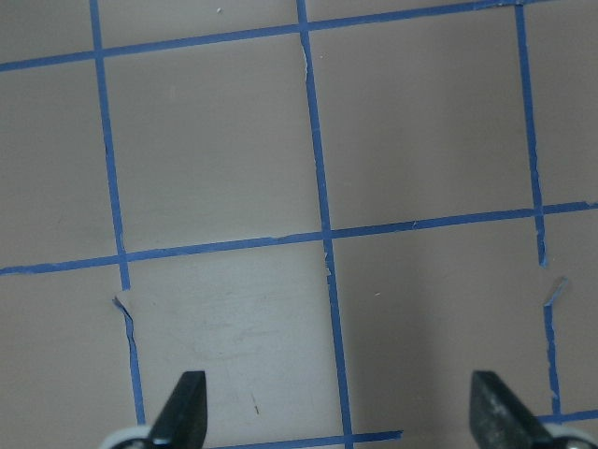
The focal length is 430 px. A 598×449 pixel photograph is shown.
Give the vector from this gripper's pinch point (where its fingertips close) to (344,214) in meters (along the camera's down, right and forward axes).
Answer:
(-0.069, 0.036, 0.338)

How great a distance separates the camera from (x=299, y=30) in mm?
494

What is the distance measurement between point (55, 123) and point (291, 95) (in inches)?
10.96

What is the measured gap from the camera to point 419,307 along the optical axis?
1.637ft

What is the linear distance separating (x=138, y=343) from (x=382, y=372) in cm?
28.8

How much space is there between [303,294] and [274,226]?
0.279 feet

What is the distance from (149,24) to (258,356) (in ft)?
1.33

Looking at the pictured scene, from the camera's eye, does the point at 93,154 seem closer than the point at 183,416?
No

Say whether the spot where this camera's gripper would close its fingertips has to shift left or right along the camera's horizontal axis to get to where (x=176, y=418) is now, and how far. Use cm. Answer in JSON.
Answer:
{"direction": "left", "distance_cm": 4.6}

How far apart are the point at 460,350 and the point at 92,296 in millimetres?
435

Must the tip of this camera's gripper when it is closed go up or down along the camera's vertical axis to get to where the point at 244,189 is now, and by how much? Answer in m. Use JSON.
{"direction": "up", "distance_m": 0.098}

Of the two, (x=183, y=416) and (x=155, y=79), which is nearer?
(x=183, y=416)

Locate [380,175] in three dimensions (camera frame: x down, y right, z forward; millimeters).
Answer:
(-55, 89, 496)

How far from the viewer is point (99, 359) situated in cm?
51.2

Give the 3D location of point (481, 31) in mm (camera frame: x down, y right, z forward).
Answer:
(-217, 202, 487)

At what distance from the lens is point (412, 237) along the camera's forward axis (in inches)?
19.56

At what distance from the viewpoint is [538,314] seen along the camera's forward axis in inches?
19.51

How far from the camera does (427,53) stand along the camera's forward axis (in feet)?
1.61

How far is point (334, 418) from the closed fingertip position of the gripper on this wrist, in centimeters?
38.5

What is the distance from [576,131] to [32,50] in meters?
0.63

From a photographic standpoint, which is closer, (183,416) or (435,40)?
(183,416)

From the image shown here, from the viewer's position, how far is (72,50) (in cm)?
50.2

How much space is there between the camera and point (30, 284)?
0.51m

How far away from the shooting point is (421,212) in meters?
0.50

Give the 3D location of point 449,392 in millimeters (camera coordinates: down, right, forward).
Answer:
(196, 170, 501)
